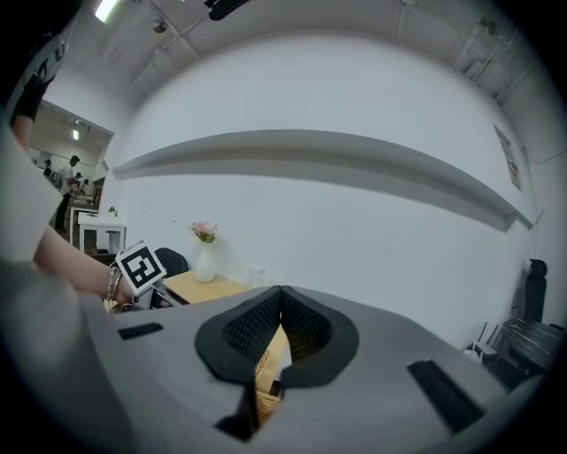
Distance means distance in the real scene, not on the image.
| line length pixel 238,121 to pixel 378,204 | 0.775 m. |
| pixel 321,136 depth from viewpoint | 0.487 m. |
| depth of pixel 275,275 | 0.617 m. |
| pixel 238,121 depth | 0.538 m. |
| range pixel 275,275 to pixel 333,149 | 0.661 m. |
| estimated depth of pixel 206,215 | 0.726 m. |
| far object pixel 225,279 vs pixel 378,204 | Pixel 225,279. |
